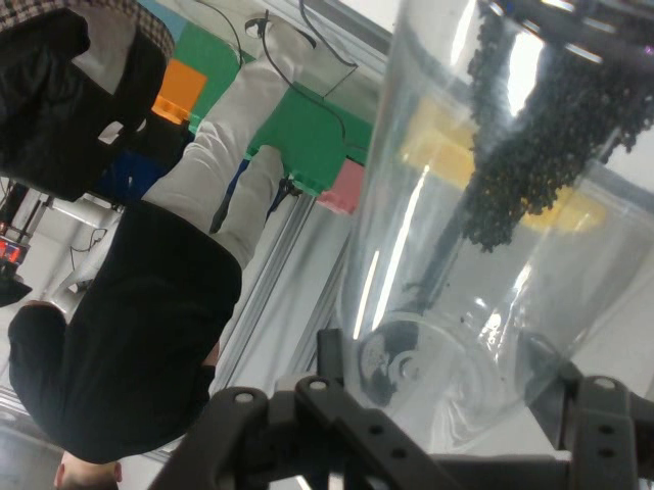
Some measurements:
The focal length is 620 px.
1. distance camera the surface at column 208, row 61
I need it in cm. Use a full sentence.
Along the camera's viewing axis, the surface at column 208, row 61 is 218.0 cm out.
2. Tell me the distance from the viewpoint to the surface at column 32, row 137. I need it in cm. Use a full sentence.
Seen from the camera, the surface at column 32, row 137 lies at a depth of 119.2 cm.
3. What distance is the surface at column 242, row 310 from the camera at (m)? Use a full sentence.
In camera coordinates, the surface at column 242, row 310 has a depth of 3.781 m.
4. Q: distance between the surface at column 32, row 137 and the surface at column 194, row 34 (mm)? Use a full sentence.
The direct distance between the surface at column 32, row 137 and the surface at column 194, row 34 works out to 1103 mm.
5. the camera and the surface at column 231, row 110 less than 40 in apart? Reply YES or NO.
NO.
